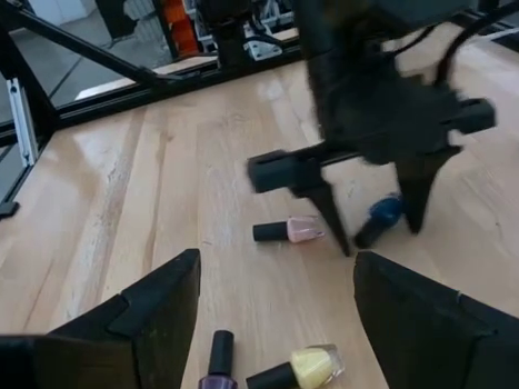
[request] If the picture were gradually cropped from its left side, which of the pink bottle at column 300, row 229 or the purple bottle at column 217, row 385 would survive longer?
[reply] the pink bottle
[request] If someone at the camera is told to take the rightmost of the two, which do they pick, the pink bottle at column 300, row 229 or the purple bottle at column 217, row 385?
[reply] the pink bottle
